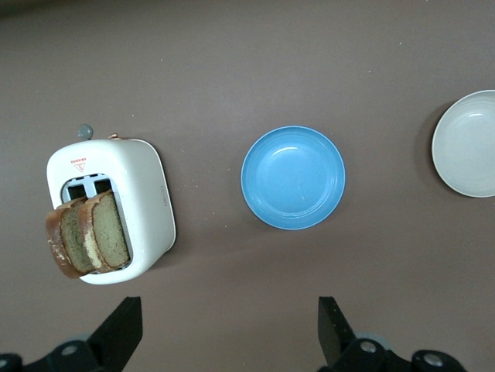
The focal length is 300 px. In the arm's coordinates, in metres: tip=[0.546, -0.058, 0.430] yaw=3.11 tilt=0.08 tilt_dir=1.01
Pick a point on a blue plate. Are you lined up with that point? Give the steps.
Blue plate: at (292, 174)
Where the gripper would land: (253, 186)
Error right in the image ≈ 0.077 m
Error up in the image ≈ 0.022 m
Image right, in the arm's axes = (cos(yaw), sin(yaw)) = (cos(3.11), sin(3.11)) = (-1.000, 0.032)
Image up, in the arm's axes = (-sin(yaw), cos(yaw)) = (-0.032, -1.000)
Move = error right × image right + error up × image up = 0.077 × (-1.000, 0.032) + 0.022 × (-0.032, -1.000) = (-0.078, -0.020) m
New position = tip + move = (0.546, -0.058) + (-0.078, -0.020) = (0.468, -0.078) m
Length of the move = √((-0.078)² + (-0.020)²) = 0.081 m
Lined up (within 0.02 m)? 0.081 ≥ 0.02, so no
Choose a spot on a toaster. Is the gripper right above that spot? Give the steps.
Toaster: at (90, 167)
Where the gripper would land: (253, 186)
Error right in the image ≈ -0.235 m
Error up in the image ≈ 0.058 m
Image right, in the arm's axes = (cos(yaw), sin(yaw)) = (cos(3.11), sin(3.11)) = (-1.000, 0.032)
Image up, in the arm's axes = (-sin(yaw), cos(yaw)) = (-0.032, -1.000)
Move = error right × image right + error up × image up = -0.235 × (-1.000, 0.032) + 0.058 × (-0.032, -1.000) = (0.233, -0.066) m
New position = tip + move = (0.546, -0.058) + (0.233, -0.066) = (0.779, -0.124) m
Length of the move = √(0.233² + (-0.066)²) = 0.242 m
Lined up (within 0.02 m)? 0.242 ≥ 0.02, so no
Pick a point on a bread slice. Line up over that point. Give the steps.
Bread slice: at (98, 220)
Where the gripper would land: (253, 186)
Error right in the image ≈ -0.203 m
Error up in the image ≈ -0.011 m
Image right, in the arm's axes = (cos(yaw), sin(yaw)) = (cos(3.11), sin(3.11)) = (-1.000, 0.032)
Image up, in the arm's axes = (-sin(yaw), cos(yaw)) = (-0.032, -1.000)
Move = error right × image right + error up × image up = -0.203 × (-1.000, 0.032) + (-0.011) × (-0.032, -1.000) = (0.203, 0.005) m
New position = tip + move = (0.546, -0.058) + (0.203, 0.005) = (0.749, -0.053) m
Length of the move = √(0.203² + 0.005²) = 0.203 m
Lined up already (within 0.02 m)? 0.203 ≥ 0.02, so no
